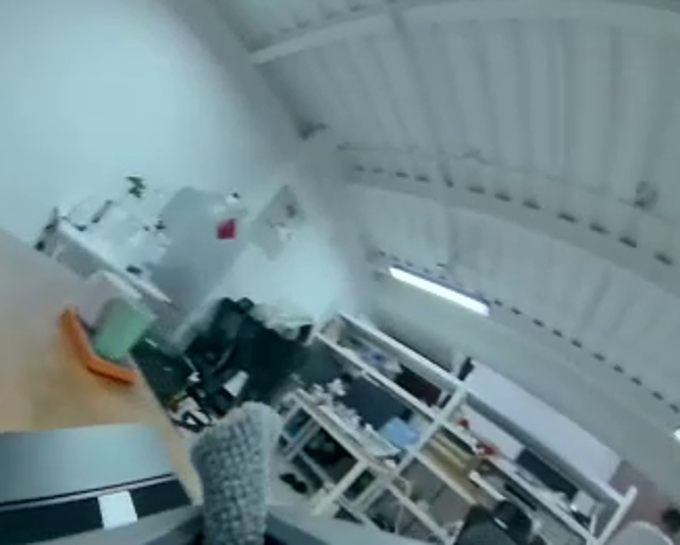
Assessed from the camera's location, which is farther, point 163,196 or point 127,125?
point 163,196

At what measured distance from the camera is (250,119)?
108.45 inches

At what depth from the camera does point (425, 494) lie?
2.950 m

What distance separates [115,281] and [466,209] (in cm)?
270.6

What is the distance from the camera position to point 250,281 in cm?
319.8

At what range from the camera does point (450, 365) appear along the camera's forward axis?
455.7 cm

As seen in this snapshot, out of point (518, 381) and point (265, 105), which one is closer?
point (265, 105)

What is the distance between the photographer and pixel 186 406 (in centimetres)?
213.9

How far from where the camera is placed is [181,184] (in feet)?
7.979

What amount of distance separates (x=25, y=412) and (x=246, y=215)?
2514mm

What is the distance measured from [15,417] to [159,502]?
20.4 centimetres

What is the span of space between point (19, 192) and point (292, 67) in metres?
2.430

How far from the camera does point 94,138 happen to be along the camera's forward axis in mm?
1810

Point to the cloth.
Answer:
(238, 514)

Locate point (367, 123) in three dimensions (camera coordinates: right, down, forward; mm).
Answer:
(280, -1309, 2849)

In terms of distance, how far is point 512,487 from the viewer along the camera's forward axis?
287.9 cm

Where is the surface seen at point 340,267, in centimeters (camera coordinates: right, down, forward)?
(0.4, -7.0, 420.7)

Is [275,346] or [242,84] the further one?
[242,84]
